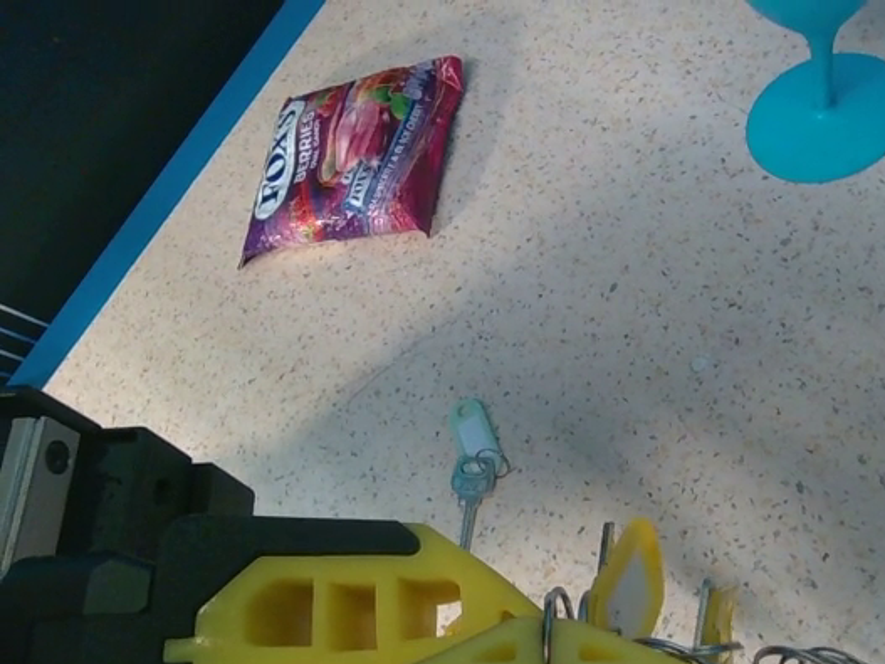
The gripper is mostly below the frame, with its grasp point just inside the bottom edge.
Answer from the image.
(1) Determine the left-right offset of the pale-headed key at (476, 451) from the fingertips.
Solution: Left by 3.5 centimeters.
(2) Quick check: fingertips to the pale-headed key at (476, 451), along the approach axis, how far?
Solution: 22.4 centimeters.
